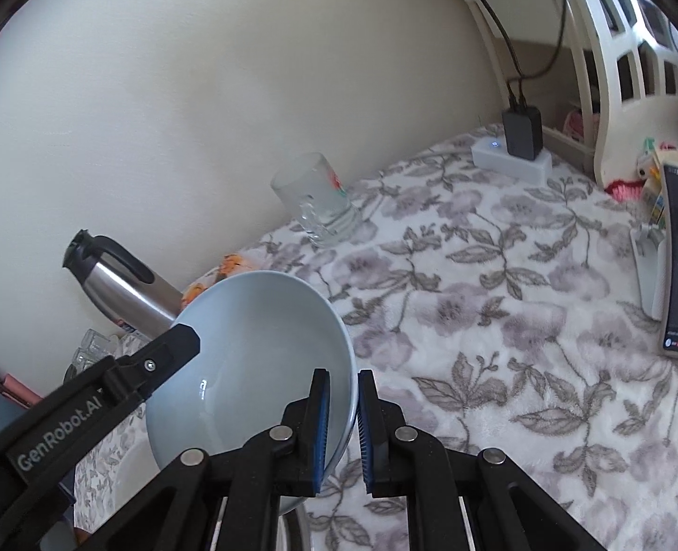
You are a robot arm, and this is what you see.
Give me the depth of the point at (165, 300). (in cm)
45.4 centimetres
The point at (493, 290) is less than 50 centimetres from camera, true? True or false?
true
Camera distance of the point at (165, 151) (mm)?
414 millimetres
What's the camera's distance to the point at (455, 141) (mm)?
436 millimetres
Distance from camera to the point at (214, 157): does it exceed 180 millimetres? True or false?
true
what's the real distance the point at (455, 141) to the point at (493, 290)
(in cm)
31.4 centimetres
